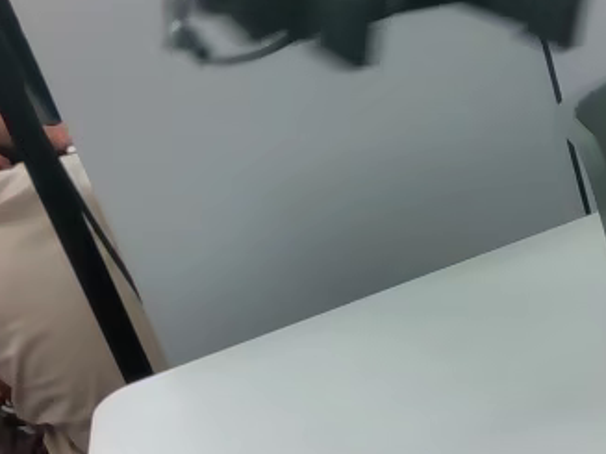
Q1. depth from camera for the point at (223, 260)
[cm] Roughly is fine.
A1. 96 centimeters

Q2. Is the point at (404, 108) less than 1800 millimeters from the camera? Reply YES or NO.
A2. YES

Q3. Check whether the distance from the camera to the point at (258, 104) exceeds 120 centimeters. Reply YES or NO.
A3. NO

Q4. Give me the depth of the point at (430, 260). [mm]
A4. 965 millimeters

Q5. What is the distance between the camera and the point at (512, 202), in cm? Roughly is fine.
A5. 95 centimeters

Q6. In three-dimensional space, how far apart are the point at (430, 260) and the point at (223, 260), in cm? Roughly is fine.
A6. 18 centimeters

